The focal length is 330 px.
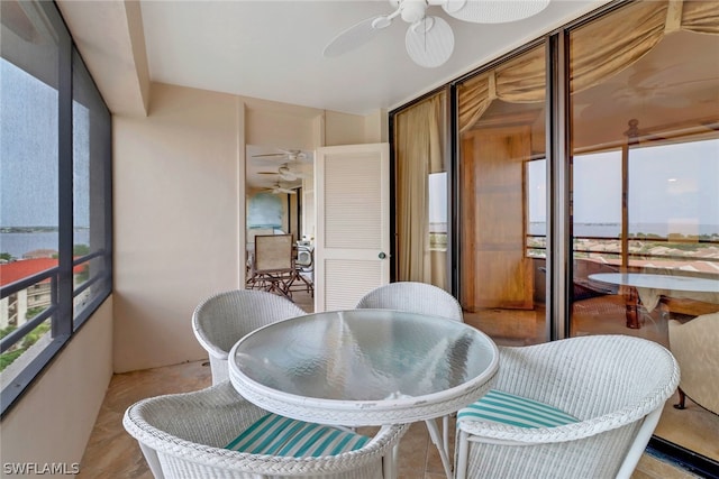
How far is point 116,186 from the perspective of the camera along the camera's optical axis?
9.00 feet

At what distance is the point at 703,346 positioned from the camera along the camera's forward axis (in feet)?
5.63

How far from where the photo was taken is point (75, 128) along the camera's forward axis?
1935 millimetres

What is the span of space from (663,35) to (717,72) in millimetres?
326

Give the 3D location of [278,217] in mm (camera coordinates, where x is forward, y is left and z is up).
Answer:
(10172, 2501, 690)

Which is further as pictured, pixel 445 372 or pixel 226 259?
pixel 226 259

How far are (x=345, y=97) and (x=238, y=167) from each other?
4.05ft

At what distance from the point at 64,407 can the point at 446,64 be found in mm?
3113

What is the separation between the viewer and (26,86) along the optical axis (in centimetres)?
127

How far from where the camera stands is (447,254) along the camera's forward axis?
9.48 ft

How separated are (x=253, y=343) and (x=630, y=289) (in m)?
2.50

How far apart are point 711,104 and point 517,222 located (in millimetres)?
1201

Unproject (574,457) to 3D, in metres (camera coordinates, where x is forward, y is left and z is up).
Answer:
(0.93, -0.60, -0.61)

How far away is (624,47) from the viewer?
1876 millimetres

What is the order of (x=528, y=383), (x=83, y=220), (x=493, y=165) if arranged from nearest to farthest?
(x=528, y=383)
(x=83, y=220)
(x=493, y=165)

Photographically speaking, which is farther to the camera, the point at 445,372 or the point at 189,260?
the point at 189,260

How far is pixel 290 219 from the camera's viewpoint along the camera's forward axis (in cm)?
1030

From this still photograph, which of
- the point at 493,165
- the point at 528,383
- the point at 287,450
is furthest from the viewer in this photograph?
the point at 493,165

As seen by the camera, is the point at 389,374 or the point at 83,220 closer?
the point at 389,374

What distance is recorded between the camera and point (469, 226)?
280cm

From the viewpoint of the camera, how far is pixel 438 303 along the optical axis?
204 centimetres

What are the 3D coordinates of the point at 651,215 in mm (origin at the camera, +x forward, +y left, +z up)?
(2322, -2044, 165)

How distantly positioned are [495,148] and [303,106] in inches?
77.1
